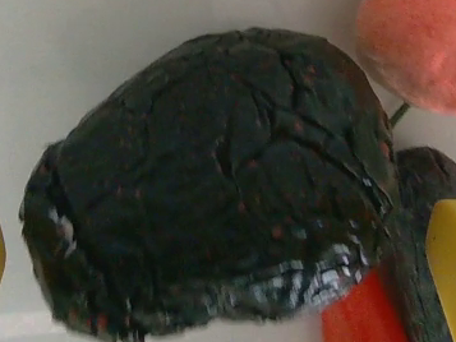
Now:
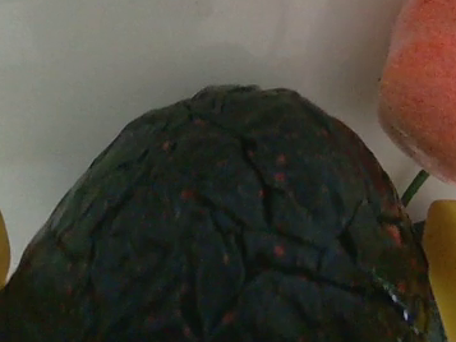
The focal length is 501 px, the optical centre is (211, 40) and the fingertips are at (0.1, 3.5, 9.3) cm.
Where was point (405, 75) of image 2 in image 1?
[373, 9]
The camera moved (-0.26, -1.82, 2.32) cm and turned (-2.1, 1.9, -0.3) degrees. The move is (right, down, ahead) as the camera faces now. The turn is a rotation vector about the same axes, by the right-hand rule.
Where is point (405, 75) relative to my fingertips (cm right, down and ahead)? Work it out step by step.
In image 1: (373, 9)
Lens distortion: small
Corrected for the turn = (373, 9) rotated by (2.1, -1.9, 0.3) degrees = (355, -8)
Shift in y = -8 - 75 = -83 px
Pixels from centre = -8 - 40 = -48 px
Depth = (focal length * move down - pixels from centre * move ahead) / shift = (501 * (-1.82) - (-48) * 2.32) / (-83) = (-911.82 - (-111.36)) / (-83) = -800.46 / (-83) = 9.6 cm
Right of the camera = (x - centre x) * depth / focal length = (405 - 211) * 9.6 / 501 = 3.7 cm
Down from the camera = (y - centre y) * depth / focal length = (75 - 40) * 9.6 / 501 = 0.7 cm
From the fingertips = (right, down, depth) - fingertips = (3.7, 0.7, 9.6) - (0.1, 3.5, 9.3) = (3.6, -2.8, 0.3) cm
If I closed now, would that point be between the fingertips? no
